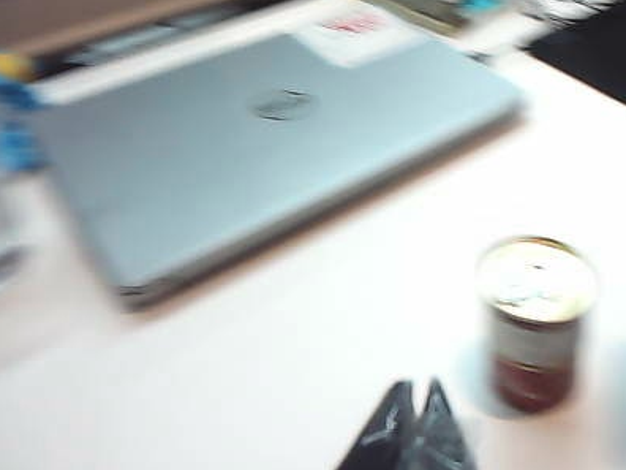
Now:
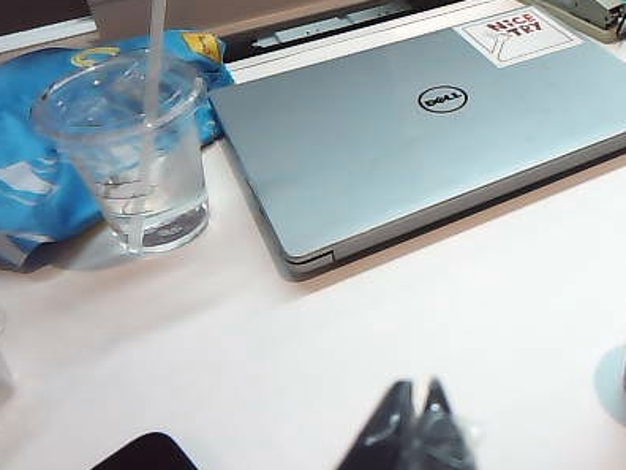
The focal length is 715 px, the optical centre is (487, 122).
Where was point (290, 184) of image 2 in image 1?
[118, 212]
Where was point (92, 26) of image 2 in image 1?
out of view
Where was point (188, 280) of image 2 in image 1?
[9, 330]
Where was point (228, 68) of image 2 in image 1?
[38, 91]
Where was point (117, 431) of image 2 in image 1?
out of view
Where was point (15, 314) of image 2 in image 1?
out of view
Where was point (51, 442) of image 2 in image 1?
out of view
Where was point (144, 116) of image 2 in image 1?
out of view
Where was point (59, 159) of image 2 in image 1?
out of view
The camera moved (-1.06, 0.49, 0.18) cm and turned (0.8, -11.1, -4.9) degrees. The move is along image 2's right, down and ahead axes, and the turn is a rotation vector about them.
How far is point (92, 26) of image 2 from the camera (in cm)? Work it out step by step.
Same point in image 1: out of view, so can't triangulate
Depth by eye ~ 70.2 cm
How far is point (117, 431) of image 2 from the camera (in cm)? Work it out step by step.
Same point in image 1: out of view, so can't triangulate
Depth by eye ~ 36.5 cm
